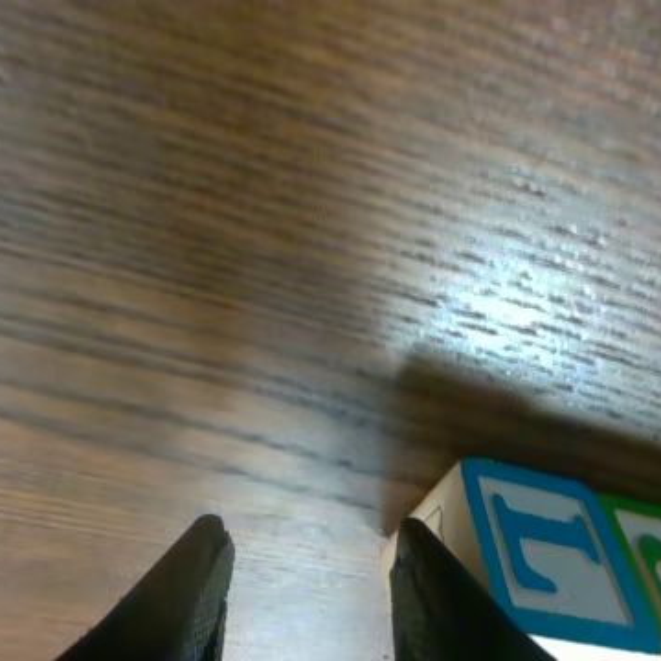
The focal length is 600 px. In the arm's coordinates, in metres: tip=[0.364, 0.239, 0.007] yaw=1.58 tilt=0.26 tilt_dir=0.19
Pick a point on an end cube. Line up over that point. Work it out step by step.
End cube: pixel (555, 548)
Going straight down, the gripper lands at: (302, 475)
Error right in the picture ≈ 0.039 m
Error up in the picture ≈ 0.001 m
Picture right, in the arm's axes = (cos(yaw), sin(yaw)) = (cos(1.58), sin(1.58)) = (-0.009, 1.000)
Picture up, in the arm's axes = (-sin(yaw), cos(yaw)) = (-1.000, -0.009)
Move = error right * picture right + error up * picture up = 0.039 * (-0.009, 1.000) + 0.001 * (-1.000, -0.009) = (-0.001, 0.039) m
Goal = tip + move = (0.364, 0.239) + (-0.001, 0.039) = (0.363, 0.278) m
Distance to move = sqrt((-0.001)^2 + 0.039^2) = 0.039 m
Already lined up (within 0.02 m)? 0.039 >= 0.02, so no
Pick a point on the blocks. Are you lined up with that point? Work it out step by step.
Blocks: pixel (643, 579)
Going straight down, the gripper lands at: (302, 475)
Error right in the picture ≈ 0.054 m
Error up in the picture ≈ -0.004 m
Picture right, in the arm's axes = (cos(yaw), sin(yaw)) = (cos(1.58), sin(1.58)) = (-0.009, 1.000)
Picture up, in the arm's axes = (-sin(yaw), cos(yaw)) = (-1.000, -0.009)
Move = error right * picture right + error up * picture up = 0.054 * (-0.009, 1.000) + (-0.004) * (-1.000, -0.009) = (0.004, 0.054) m
Goal = tip + move = (0.364, 0.239) + (0.004, 0.054) = (0.368, 0.293) m
Distance to move = sqrt(0.004^2 + 0.054^2) = 0.054 m
Lined up (within 0.02 m)? 0.054 >= 0.02, so no
